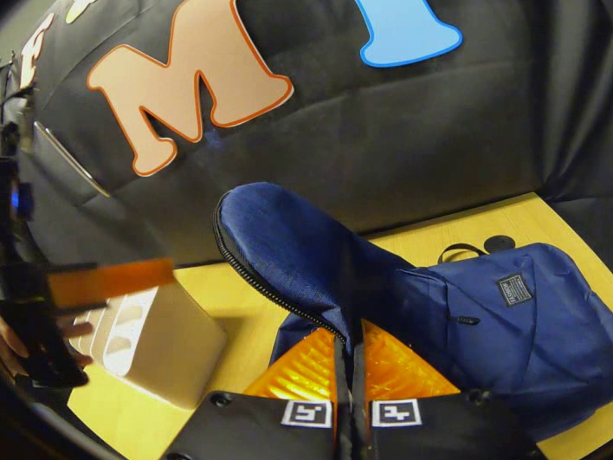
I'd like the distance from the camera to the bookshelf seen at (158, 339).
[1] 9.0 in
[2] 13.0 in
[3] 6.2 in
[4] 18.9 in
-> 2
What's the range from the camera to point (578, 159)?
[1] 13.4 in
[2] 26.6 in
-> 1
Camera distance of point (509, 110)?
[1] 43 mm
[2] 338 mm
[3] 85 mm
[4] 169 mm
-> 2
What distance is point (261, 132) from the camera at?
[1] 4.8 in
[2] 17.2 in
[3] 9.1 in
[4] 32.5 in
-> 2
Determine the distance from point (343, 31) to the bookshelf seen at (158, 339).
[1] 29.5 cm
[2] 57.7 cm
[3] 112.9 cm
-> 2
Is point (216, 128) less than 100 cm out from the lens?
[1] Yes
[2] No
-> 1
